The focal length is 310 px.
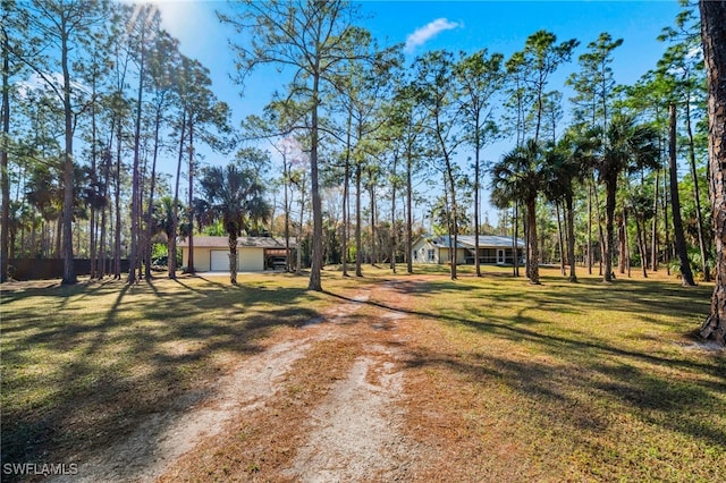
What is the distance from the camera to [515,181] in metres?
15.5

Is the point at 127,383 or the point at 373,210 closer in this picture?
the point at 127,383

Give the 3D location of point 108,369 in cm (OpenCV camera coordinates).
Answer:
(-353, 177, 432)

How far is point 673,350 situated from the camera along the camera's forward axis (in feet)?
16.0

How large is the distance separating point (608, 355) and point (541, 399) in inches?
91.0

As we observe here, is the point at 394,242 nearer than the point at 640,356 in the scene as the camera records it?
No

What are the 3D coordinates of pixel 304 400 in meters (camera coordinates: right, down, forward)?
(-0.65, 1.77, 3.47)

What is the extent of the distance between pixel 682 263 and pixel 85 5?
1105 inches

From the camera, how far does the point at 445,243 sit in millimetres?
40688

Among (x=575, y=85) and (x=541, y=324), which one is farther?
(x=575, y=85)

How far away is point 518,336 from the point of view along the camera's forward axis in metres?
6.04

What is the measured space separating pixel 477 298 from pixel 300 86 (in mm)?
10781

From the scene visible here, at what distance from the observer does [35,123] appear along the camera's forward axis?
17922 millimetres

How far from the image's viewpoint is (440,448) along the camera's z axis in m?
2.60

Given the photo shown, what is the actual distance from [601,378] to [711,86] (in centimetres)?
513

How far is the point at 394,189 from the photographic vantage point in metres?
26.2

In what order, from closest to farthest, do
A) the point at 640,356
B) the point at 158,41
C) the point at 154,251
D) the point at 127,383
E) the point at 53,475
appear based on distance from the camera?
the point at 53,475
the point at 127,383
the point at 640,356
the point at 158,41
the point at 154,251

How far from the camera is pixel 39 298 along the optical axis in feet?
35.9

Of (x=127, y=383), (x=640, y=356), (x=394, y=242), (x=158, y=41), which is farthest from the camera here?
(x=394, y=242)

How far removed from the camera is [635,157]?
14.8m

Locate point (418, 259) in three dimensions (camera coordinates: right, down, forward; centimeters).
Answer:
(816, 261, 4625)

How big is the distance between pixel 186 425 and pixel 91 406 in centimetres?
122

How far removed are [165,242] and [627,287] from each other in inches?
1737
